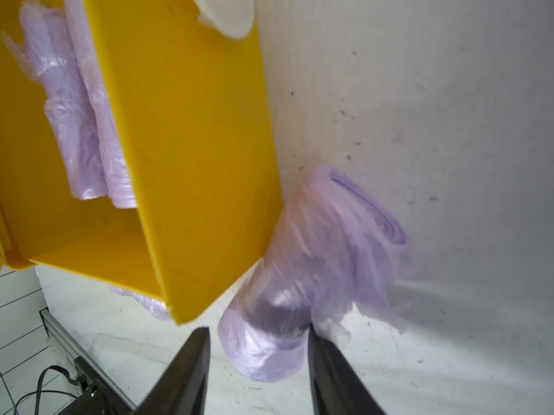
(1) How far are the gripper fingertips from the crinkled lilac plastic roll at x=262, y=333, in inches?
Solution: 0.1 inches.
